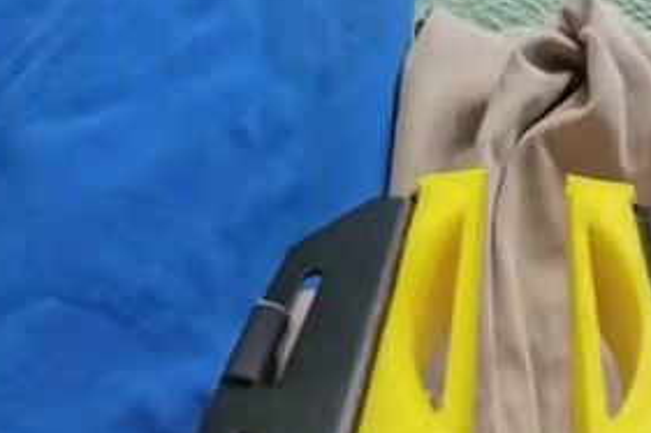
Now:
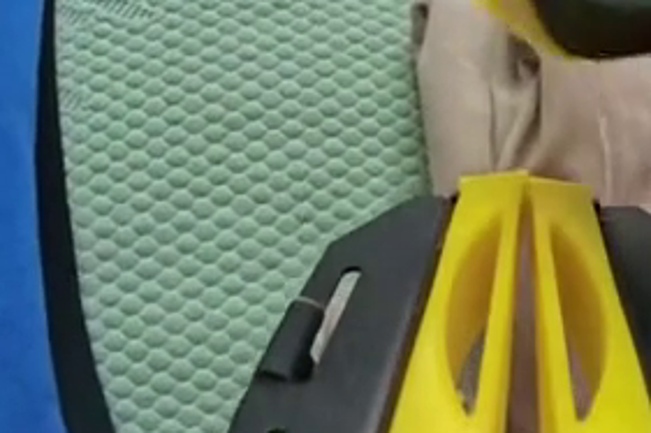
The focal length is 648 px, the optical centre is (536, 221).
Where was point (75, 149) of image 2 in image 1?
[413, 144]
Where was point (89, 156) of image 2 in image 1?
[424, 152]
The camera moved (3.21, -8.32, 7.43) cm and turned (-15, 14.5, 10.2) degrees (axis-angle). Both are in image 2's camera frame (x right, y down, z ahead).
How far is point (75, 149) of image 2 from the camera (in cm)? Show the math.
Same point in image 1: (413, 144)
Lens distortion: too large to triangulate
Depth ≈ 24.9 cm
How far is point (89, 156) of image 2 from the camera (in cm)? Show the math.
Same point in image 1: (424, 152)
Lens distortion: too large to triangulate
Depth ≈ 25.1 cm
